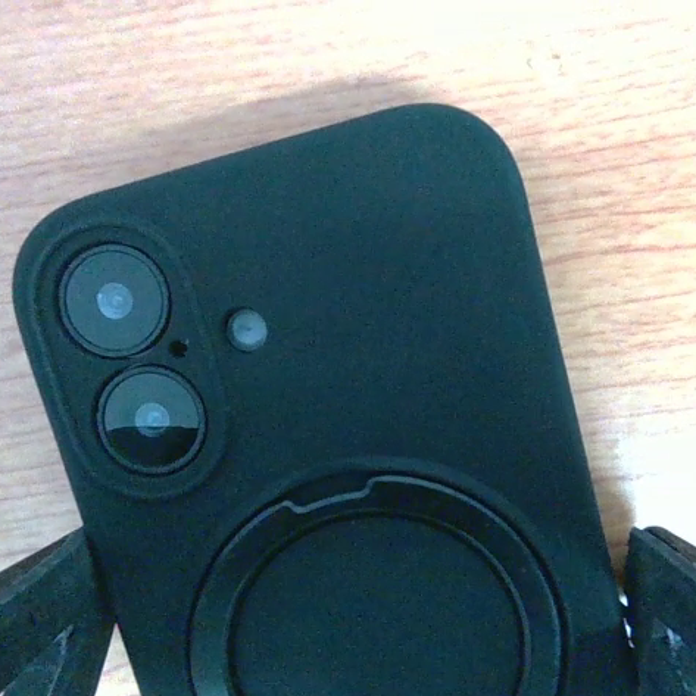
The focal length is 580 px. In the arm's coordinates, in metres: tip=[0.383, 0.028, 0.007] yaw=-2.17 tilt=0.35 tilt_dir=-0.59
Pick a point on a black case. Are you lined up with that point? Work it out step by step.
Black case: at (378, 533)
Going straight down, the gripper lands at: (366, 565)
Error right in the image: about 0.001 m
Error up in the image: about 0.011 m
Image right, in the arm's axes = (cos(yaw), sin(yaw)) = (cos(-2.17), sin(-2.17)) = (-0.564, -0.826)
Image up, in the arm's axes = (-sin(yaw), cos(yaw)) = (0.826, -0.564)
Move = error right * image right + error up * image up = 0.001 * (-0.564, -0.826) + 0.011 * (0.826, -0.564) = (0.009, -0.007) m
New position = tip + move = (0.383, 0.028) + (0.009, -0.007) = (0.392, 0.021) m
Length of the move = sqrt(0.009^2 + (-0.007)^2) = 0.011 m
Lined up (within 0.02 m)? 0.011 < 0.02, so yes
